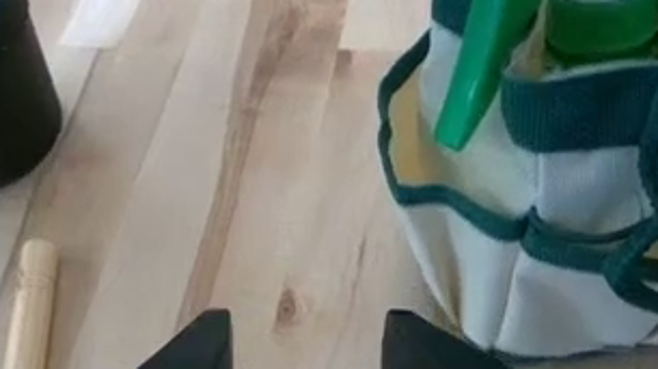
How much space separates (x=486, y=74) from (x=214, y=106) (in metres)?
0.216

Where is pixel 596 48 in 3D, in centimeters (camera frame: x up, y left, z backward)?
(3.4, -6.6, -18.5)

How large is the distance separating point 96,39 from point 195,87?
83 mm

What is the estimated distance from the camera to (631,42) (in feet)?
0.609

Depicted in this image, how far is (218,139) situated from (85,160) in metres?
0.074

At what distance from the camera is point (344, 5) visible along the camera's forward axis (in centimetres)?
40.6

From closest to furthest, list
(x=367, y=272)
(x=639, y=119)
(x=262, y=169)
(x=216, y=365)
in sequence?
(x=216, y=365), (x=639, y=119), (x=367, y=272), (x=262, y=169)

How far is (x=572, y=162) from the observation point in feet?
0.592

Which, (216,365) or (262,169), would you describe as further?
(262,169)

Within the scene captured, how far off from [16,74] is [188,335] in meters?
0.271

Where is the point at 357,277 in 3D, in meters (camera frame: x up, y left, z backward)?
(-0.041, -0.011, -0.307)

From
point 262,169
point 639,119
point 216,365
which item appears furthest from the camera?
point 262,169

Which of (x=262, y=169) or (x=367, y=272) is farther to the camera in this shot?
(x=262, y=169)

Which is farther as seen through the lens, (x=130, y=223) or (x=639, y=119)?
(x=130, y=223)

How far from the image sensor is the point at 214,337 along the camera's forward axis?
92 millimetres

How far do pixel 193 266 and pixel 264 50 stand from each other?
13.8 cm

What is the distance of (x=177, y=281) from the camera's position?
0.314 meters

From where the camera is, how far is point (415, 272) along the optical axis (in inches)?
12.01

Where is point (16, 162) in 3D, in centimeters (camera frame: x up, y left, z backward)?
(1.2, 16.4, -35.0)

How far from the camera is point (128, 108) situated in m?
0.381

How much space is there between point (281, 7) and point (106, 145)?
13.0 centimetres

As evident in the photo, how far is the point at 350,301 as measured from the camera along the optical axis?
300 millimetres

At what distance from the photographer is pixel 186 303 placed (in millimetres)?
308
